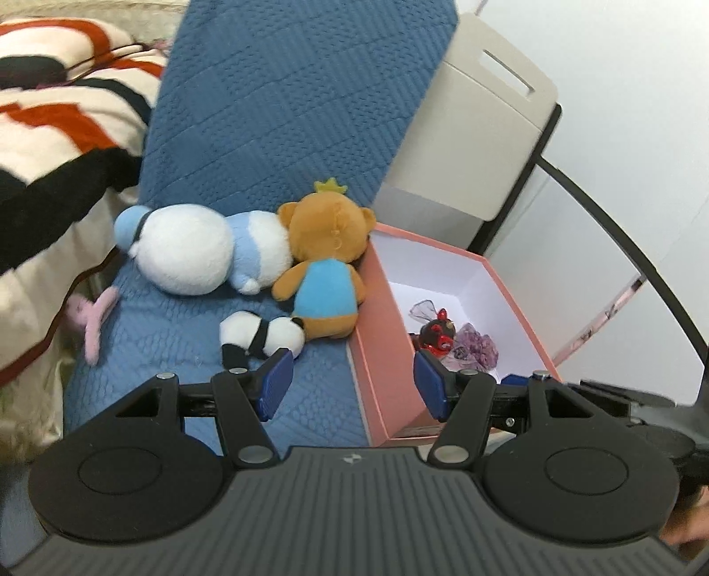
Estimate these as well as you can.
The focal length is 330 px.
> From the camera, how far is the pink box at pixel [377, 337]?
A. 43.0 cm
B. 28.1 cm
A.
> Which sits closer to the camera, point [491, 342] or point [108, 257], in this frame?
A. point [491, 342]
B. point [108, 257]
B.
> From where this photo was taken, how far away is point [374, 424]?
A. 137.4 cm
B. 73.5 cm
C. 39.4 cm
C.
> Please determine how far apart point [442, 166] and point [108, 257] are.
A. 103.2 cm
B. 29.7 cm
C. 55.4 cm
C.
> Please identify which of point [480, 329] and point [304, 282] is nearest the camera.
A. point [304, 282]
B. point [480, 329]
A.
